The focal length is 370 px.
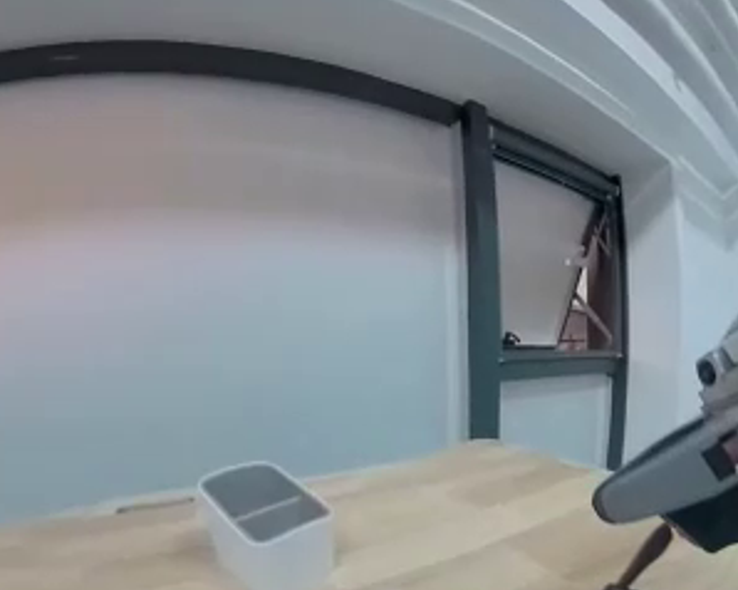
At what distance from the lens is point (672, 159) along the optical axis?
1479mm

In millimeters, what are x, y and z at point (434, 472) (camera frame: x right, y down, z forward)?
(111, 297, 575)

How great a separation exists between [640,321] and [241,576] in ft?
6.26

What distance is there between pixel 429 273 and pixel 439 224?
178mm

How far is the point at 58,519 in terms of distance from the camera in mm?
401

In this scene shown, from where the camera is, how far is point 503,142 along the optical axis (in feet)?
4.50

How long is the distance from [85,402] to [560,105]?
1694mm

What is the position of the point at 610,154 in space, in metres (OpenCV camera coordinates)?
(1.037, -0.684, 1.523)

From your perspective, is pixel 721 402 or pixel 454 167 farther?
pixel 454 167

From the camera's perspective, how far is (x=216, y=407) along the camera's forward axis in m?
0.89

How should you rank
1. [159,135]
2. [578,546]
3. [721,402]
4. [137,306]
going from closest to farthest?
[721,402] → [578,546] → [137,306] → [159,135]

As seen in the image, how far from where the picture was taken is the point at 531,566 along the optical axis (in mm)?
268

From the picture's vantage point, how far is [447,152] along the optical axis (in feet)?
4.37

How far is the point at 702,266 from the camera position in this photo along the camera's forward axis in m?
1.60

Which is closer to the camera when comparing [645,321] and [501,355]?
[501,355]

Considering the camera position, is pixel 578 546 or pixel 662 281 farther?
pixel 662 281

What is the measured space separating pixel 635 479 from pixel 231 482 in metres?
0.37

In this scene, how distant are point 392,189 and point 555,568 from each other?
1123 millimetres

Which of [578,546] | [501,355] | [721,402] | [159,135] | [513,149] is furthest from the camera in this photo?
[513,149]

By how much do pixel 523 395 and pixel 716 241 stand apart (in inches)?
67.74

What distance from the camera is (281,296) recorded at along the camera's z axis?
1.01 metres

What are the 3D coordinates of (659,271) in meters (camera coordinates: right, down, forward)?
(1.314, -0.189, 1.484)

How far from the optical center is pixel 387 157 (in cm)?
122.5
